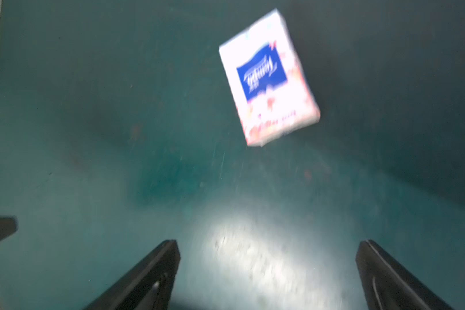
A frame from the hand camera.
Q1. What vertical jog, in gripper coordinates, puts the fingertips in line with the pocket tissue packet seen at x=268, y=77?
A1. 0.067 meters up

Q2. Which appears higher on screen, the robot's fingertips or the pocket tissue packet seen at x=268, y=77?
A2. The pocket tissue packet seen at x=268, y=77

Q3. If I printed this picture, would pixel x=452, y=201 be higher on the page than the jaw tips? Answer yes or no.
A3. Yes

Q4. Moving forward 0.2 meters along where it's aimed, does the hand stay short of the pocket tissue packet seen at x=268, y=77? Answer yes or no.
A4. No

